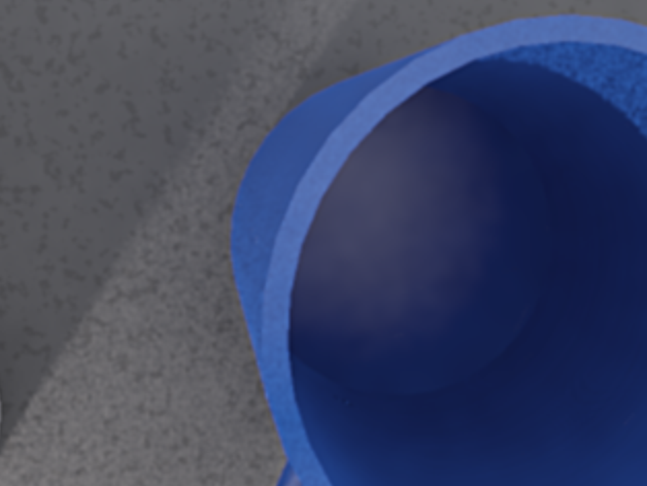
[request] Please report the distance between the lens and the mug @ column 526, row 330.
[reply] I'd estimate 23.7 centimeters.
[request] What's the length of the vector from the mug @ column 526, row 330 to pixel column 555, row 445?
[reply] Somewhere around 5.7 centimeters.
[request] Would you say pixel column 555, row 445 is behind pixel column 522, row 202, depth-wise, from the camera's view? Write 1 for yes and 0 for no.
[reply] 0
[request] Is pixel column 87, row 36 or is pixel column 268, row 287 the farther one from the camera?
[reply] Pixel column 87, row 36, I'd say.
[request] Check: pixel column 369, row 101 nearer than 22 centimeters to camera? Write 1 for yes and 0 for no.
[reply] 1
